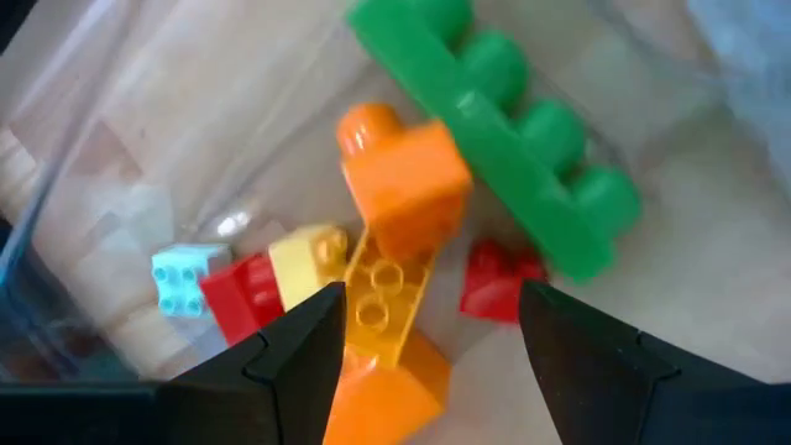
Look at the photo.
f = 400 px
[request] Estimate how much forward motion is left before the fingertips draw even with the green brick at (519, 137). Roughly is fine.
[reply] 0.04m
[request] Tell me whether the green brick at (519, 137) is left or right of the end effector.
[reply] right
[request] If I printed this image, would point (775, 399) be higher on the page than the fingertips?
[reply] no
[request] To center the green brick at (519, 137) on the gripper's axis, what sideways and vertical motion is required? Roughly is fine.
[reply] right by 0.03m, up by 0.04m
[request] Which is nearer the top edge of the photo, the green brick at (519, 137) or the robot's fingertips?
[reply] the green brick at (519, 137)
